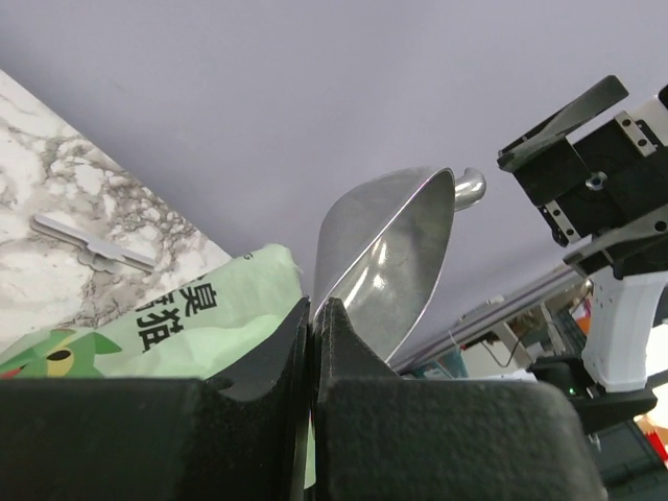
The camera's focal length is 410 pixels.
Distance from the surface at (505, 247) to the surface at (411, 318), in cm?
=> 68.0 centimeters
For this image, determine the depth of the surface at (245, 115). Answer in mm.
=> 631 millimeters
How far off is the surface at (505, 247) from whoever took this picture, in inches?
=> 32.0 inches
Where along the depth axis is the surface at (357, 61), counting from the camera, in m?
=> 0.593 meters
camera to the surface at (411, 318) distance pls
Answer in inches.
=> 8.0 inches
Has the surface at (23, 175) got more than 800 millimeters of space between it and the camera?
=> nope
